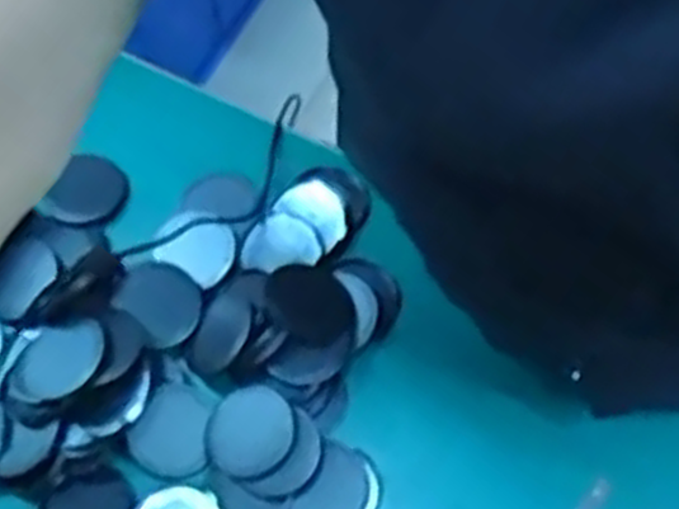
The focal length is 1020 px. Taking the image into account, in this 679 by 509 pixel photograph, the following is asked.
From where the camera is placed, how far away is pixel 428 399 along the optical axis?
1.888ft

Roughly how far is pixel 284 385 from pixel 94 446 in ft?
0.351

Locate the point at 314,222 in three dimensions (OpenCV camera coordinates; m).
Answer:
(-0.015, -0.019, 0.618)

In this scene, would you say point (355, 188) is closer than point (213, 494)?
No

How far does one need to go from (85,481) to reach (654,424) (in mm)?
318

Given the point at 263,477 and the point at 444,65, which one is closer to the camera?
the point at 444,65

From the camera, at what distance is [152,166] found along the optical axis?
65.5 centimetres

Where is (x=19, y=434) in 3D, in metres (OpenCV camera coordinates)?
(-0.176, 0.099, 0.562)

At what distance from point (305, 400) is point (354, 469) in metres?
0.047

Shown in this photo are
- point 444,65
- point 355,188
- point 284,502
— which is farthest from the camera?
point 355,188

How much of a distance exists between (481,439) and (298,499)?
0.351 ft

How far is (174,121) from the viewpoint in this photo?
673 millimetres

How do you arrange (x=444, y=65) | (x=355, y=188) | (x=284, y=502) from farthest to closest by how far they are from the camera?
(x=355, y=188)
(x=284, y=502)
(x=444, y=65)

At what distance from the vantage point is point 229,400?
57.1 centimetres

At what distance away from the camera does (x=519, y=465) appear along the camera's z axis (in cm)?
55.7

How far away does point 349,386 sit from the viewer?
57.8 cm

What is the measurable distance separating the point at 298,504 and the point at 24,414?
0.524 ft

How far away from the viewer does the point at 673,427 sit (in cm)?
55.9

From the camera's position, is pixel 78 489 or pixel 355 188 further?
pixel 355 188

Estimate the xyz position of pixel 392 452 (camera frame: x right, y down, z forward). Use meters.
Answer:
(0.030, 0.111, 0.566)

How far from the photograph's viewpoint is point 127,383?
0.555 m

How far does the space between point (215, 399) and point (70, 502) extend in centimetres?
9.6

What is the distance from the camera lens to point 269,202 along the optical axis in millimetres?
627
